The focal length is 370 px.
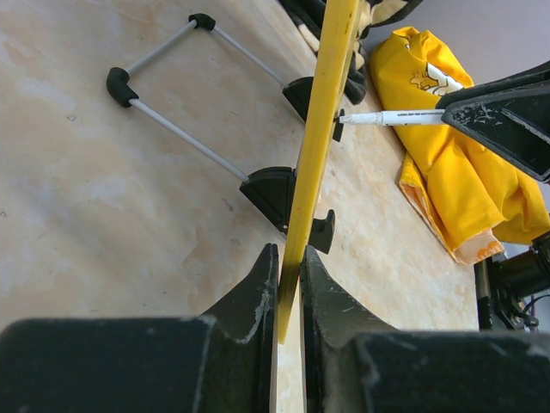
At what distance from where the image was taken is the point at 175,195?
0.213 metres

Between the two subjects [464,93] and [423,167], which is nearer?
[464,93]

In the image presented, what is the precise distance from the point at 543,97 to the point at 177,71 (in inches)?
9.65

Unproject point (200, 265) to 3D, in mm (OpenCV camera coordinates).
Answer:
(-40, 32, 202)

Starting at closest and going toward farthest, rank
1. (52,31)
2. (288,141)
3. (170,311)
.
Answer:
1. (170,311)
2. (52,31)
3. (288,141)

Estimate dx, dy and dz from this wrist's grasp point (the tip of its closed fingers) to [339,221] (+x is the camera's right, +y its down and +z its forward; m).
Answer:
(0.052, -0.006, 0.178)

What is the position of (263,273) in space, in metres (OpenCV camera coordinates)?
(-0.003, 0.021, 0.115)

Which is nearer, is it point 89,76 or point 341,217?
point 89,76

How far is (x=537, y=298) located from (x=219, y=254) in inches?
21.75

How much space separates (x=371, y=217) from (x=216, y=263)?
213 mm

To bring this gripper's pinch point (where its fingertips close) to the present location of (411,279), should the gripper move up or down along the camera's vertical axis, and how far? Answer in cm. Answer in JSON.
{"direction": "down", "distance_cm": 5.4}

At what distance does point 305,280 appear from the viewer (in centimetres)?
11.6

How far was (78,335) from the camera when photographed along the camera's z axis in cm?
3.4

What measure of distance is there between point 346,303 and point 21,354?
2.81 inches

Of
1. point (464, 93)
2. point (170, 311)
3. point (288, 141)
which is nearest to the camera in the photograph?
point (170, 311)

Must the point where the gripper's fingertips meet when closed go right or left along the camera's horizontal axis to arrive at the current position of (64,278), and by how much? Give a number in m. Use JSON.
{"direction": "left", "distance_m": 0.091}

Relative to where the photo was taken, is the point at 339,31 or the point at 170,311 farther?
the point at 170,311

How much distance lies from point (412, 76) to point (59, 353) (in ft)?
1.930

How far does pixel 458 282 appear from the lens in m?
0.455

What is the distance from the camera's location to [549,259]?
0.504m

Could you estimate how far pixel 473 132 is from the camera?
243 millimetres

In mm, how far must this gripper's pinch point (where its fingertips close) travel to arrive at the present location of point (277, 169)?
85

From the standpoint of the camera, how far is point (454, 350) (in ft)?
0.105

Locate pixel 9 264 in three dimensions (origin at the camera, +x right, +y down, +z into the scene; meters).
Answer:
(-0.100, 0.022, 0.142)

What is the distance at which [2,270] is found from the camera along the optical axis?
0.457 ft

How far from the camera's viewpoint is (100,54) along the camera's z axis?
0.741ft

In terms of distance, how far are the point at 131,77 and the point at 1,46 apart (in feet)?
0.223
